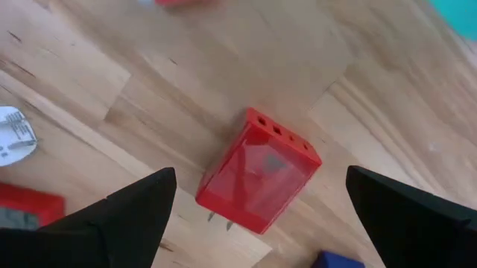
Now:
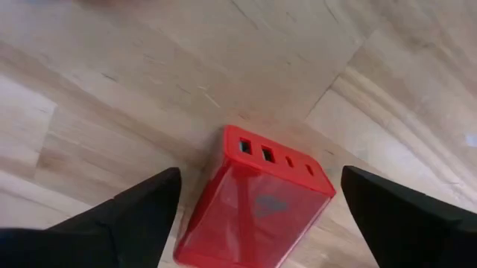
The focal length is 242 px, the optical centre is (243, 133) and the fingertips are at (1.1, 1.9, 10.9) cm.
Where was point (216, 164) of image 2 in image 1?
[237, 133]
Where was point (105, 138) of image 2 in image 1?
[158, 105]
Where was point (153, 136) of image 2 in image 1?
[193, 109]
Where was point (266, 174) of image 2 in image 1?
[273, 138]
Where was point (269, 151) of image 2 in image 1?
[278, 129]
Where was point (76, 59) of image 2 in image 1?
[152, 45]
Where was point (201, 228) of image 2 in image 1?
[217, 179]
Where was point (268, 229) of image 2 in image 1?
[270, 183]
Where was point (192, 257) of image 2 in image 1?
[208, 201]
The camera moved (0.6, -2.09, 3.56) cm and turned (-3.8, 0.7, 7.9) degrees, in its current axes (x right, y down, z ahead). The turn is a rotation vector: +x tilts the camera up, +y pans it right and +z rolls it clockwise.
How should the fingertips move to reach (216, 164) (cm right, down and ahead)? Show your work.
Same point in image 1: (237, 133)
Lens distortion: small
Corrected for the turn = (237, 133) rotated by (3.8, -0.7, -7.9) degrees = (233, 118)
Shift in y = 118 − 164 = -46 px
Pixels from centre = 118 − 133 = -15 px
Depth = (focal length × move down − pixels from centre × move ahead) / shift = (242 × (-2.09) − (-15) × 3.56) / (-46) = (-505.78 − (-53.4)) / (-46) = -452.38 / (-46) = 9.8 cm
Right of the camera = (x − centre x) × depth / focal length = (216 − 243) × 9.8 / 242 = -1.1 cm
Down from the camera = (y − centre y) × depth / focal length = (164 − 133) × 9.8 / 242 = 1.3 cm
Offset = (right, down, depth) − fingertips = (-1.1, 1.3, 9.8) − (1.1, 1.9, 10.9) = (-2.2, -0.6, -1.1) cm
Between the fingers? maybe
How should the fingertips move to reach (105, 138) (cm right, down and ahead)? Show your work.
Same point in image 1: (158, 105)
Lens distortion: small
Corrected for the turn = (158, 105) rotated by (3.8, -0.7, -7.9) degrees = (150, 101)
Shift in x = 150 − 105 = 45 px
Pixels from centre = 150 − 243 = -93 px
Depth = (focal length × move right − pixels from centre × move ahead) / shift = (242 × 0.6 − (-93) × 3.56) / 45 = (145.2 − (-331.08)) / 45 = 476.28 / 45 = 10.6 cm
Right of the camera = (x − centre x) × depth / focal length = (105 − 243) × 10.6 / 242 = -6.0 cm
Down from the camera = (y − centre y) × depth / focal length = (138 − 133) × 10.6 / 242 = 0.2 cm
Offset = (right, down, depth) − fingertips = (-6.0, 0.2, 10.6) − (1.1, 1.9, 10.9) = (-7.1, -1.7, -0.3) cm
Between the fingers? no
